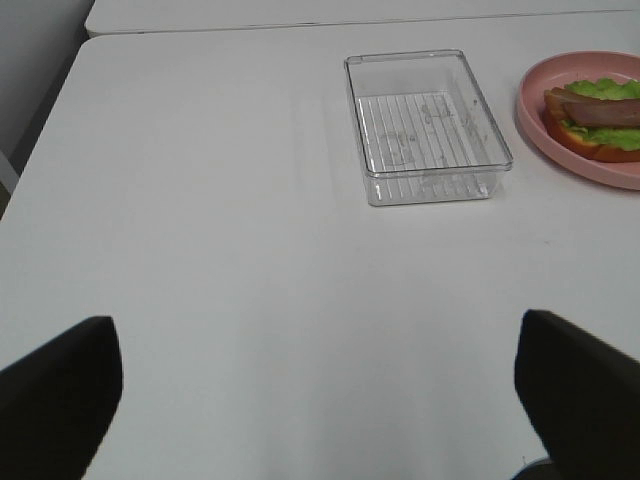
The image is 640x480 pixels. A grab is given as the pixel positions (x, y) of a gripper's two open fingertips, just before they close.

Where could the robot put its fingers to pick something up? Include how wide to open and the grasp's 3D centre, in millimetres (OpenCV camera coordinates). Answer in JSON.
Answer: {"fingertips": [[451, 126], [501, 123]], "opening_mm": 52, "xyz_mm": [165, -97, 518]}

